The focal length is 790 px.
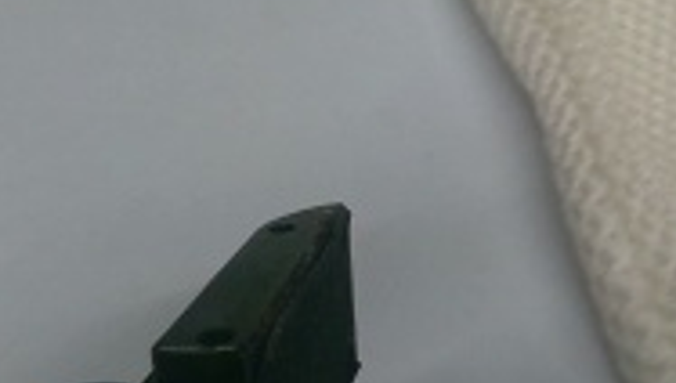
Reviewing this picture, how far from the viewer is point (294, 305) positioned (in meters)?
0.079

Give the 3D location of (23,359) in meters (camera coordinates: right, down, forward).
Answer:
(-0.046, 0.026, 0.130)

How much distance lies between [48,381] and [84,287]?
15mm

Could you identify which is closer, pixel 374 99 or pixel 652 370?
pixel 652 370

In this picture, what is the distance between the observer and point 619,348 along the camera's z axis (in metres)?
0.122

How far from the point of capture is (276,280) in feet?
0.266

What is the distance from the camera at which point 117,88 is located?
15.5 centimetres

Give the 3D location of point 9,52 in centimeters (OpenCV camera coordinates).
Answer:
(-5.8, -2.5, 16.0)

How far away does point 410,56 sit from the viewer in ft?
0.506

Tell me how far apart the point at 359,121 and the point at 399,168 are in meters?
0.012

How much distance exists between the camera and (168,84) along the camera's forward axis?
0.504 feet

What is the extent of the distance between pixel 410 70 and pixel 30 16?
7.2 cm

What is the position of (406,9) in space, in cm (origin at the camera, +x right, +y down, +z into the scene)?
(1.4, -3.7, 16.0)

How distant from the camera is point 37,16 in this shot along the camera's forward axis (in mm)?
164

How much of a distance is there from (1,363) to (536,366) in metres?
0.082

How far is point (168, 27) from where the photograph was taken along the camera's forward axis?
0.526ft

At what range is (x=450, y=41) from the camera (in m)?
0.156

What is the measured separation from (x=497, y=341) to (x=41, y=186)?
8.1cm

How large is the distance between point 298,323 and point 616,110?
0.303ft

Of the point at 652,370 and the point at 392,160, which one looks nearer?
the point at 652,370
